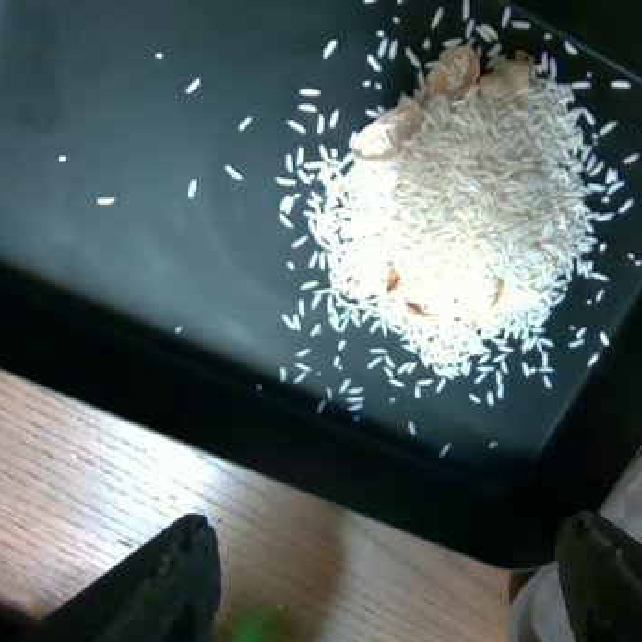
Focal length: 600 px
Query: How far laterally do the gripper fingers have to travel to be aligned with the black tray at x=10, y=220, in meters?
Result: Something like 0.134 m left.
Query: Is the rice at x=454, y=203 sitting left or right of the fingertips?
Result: right
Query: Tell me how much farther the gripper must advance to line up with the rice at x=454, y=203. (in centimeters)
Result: That'd be 13.8 cm.
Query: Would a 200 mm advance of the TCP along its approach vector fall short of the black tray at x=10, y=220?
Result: no
